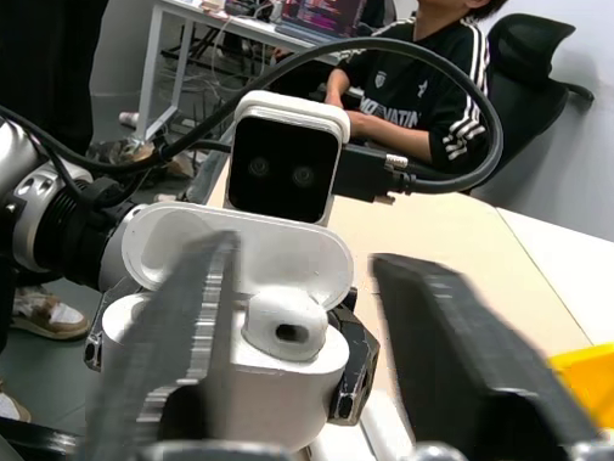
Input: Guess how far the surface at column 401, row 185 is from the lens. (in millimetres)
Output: 201
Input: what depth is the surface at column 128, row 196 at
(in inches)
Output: 10.7
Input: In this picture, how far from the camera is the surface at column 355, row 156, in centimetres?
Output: 19.6
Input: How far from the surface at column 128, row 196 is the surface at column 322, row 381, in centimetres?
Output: 19.9
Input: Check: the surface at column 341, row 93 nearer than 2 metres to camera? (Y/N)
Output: Y.
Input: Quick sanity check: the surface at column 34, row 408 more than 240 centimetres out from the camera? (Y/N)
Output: N.
